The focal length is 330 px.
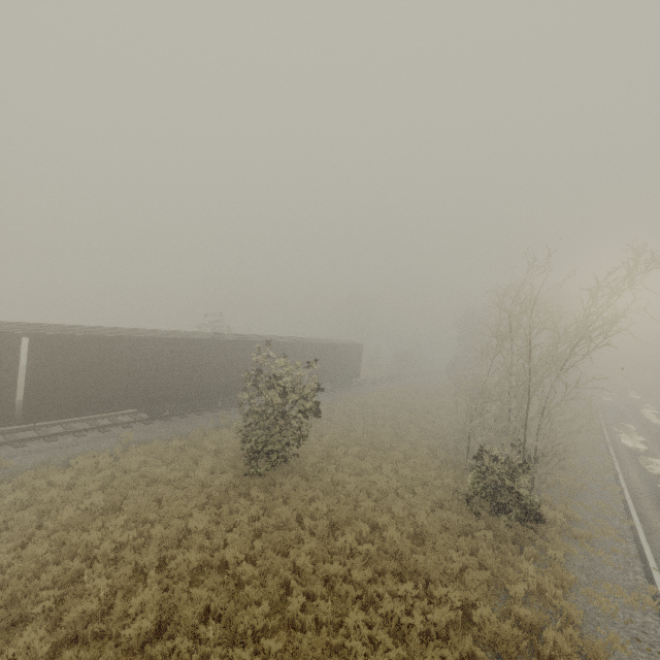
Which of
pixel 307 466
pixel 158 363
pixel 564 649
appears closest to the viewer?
pixel 564 649

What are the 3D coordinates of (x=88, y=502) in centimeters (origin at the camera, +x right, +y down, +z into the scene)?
(-768, 549, 1048)

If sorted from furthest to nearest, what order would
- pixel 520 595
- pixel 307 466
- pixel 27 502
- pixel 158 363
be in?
pixel 158 363 > pixel 307 466 > pixel 27 502 > pixel 520 595

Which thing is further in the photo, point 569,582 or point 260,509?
point 260,509

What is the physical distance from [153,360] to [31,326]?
499cm

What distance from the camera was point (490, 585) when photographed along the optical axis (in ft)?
30.7

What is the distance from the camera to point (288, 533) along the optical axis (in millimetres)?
9922

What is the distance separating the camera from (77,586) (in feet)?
24.8

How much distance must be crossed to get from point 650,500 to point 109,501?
75.0 feet

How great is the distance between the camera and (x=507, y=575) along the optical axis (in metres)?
8.97

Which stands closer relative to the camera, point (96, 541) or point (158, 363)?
point (96, 541)

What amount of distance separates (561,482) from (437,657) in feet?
45.0

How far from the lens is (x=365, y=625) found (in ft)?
23.7

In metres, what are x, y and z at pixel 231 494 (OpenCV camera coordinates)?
(-3.62, 6.05, 12.14)

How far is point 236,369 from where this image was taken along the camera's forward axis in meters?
21.6

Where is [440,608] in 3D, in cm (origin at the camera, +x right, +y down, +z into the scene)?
(278, 701, 829)

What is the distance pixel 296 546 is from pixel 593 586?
28.8 feet

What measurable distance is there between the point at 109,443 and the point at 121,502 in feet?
15.4

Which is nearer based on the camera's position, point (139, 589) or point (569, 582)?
point (139, 589)

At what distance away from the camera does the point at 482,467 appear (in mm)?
12516

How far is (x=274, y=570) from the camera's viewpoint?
8859 mm
